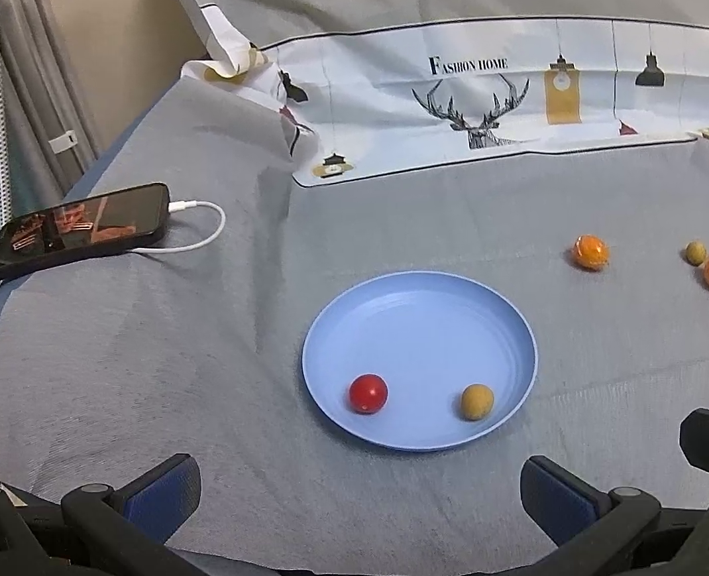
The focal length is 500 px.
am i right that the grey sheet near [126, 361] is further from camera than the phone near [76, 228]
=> No
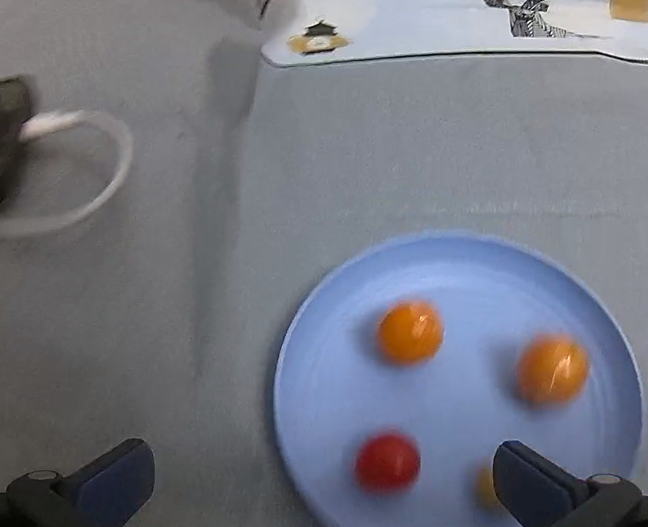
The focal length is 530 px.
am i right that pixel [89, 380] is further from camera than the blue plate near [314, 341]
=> No
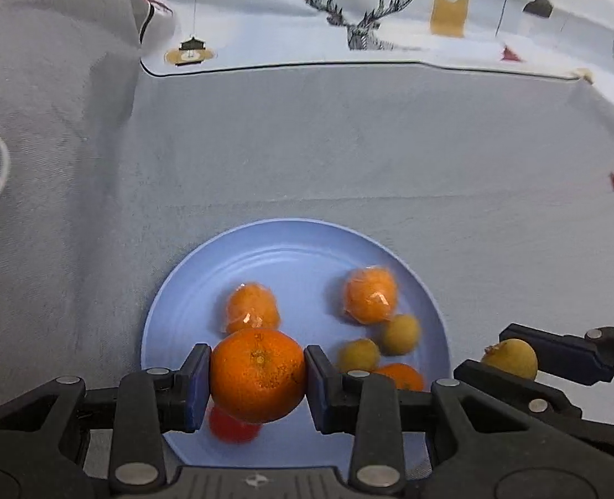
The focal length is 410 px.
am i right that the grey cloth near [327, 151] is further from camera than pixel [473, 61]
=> No
